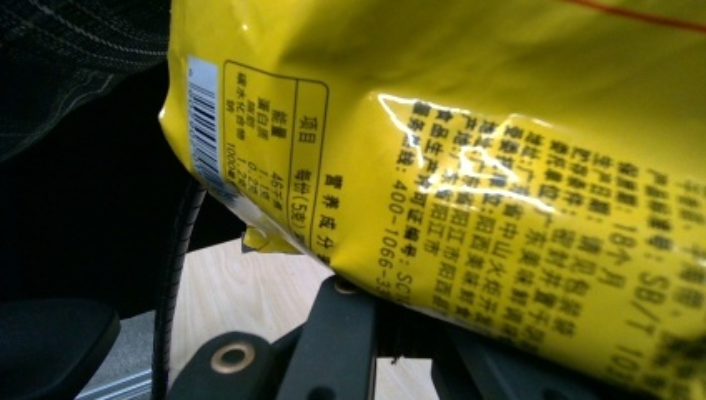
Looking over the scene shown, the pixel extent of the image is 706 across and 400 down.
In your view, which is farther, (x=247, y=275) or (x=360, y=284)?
(x=247, y=275)

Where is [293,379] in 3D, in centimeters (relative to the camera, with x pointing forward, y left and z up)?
(5.4, 0.9, -2.7)

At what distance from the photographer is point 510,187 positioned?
0.055 m

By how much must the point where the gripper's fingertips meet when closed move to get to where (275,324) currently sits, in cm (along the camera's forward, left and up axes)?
(17.6, 7.0, -9.3)

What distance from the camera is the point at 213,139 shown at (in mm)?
76

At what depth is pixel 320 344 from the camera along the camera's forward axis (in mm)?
61

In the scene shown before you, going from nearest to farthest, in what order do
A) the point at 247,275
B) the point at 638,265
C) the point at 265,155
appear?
1. the point at 638,265
2. the point at 265,155
3. the point at 247,275

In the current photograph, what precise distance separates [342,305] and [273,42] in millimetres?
50

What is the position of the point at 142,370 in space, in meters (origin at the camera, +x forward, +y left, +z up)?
(1.076, 0.629, -0.513)

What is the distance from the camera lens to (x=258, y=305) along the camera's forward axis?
0.311m

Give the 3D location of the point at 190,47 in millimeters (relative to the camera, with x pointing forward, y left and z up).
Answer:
(73, 33, 31)

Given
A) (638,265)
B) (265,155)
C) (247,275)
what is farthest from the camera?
(247,275)

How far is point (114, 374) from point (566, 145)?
1.377 metres

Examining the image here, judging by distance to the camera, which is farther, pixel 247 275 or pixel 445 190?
pixel 247 275

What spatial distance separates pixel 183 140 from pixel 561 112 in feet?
0.246

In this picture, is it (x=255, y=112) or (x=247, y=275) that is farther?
(x=247, y=275)

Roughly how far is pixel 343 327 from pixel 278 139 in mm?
36

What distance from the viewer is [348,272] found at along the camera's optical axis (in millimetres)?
68

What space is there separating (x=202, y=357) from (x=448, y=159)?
5.2 cm

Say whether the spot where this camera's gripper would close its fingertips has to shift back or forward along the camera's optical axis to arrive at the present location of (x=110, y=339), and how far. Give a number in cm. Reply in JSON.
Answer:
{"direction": "forward", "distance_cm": 13.6}

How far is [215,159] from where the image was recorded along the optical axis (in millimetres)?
78

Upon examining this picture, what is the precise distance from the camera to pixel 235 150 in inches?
2.91

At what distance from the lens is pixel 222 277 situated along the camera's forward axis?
0.352 meters

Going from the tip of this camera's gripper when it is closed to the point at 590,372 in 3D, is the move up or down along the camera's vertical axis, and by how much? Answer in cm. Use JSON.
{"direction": "down", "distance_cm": 1.9}

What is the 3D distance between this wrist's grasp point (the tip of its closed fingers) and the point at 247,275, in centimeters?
27.1

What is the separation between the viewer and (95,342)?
232 millimetres
